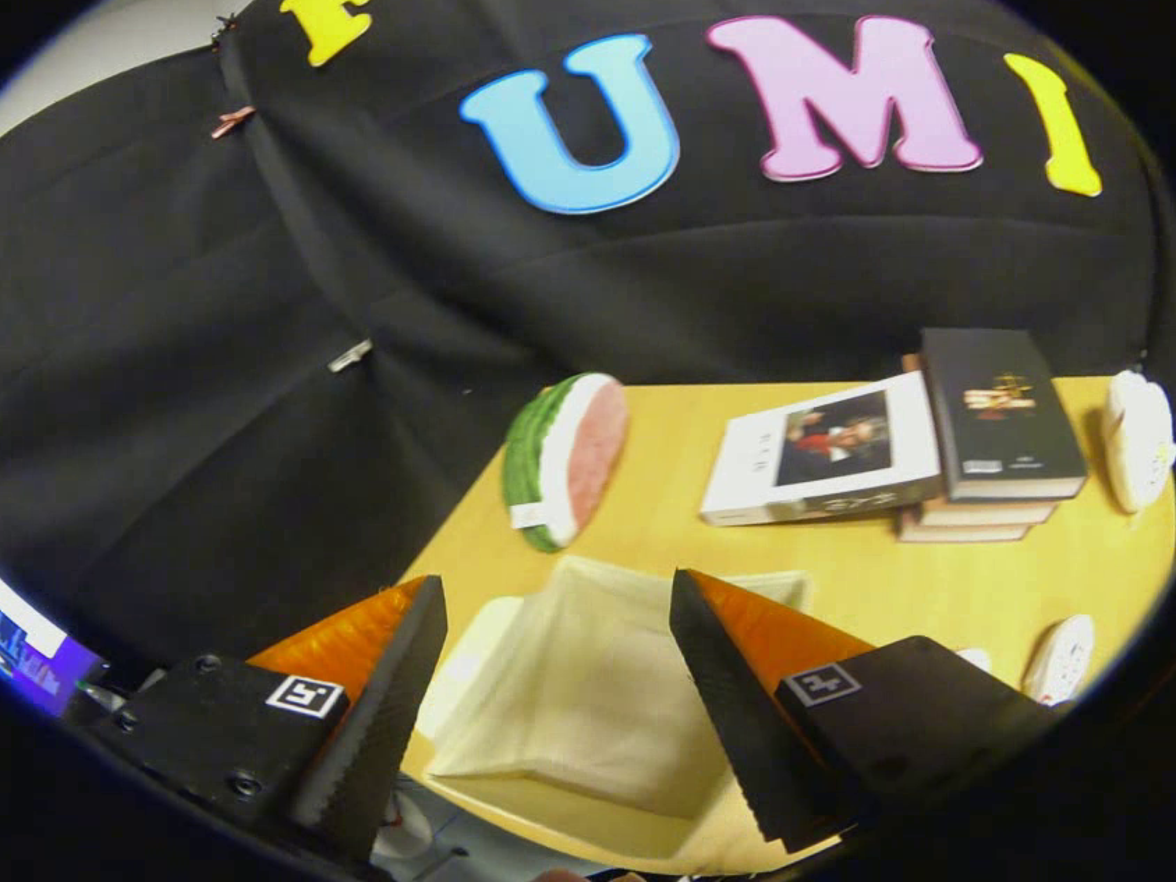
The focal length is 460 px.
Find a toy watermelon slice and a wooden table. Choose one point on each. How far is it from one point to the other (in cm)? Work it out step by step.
Toy watermelon slice: pixel (567, 457), depth ≈ 58.8 cm
Wooden table: pixel (910, 576), depth ≈ 33.8 cm
Difference across the image ≈ 38.0 cm
Depth difference = 58.8 − 33.8 = 25.0 cm
Total distance = √(difference across the image² + depth difference²) = √(38.0² + 25.0²) = 45.5 cm
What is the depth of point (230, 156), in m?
0.769
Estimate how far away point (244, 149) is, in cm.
79.9
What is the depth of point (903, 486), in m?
0.337
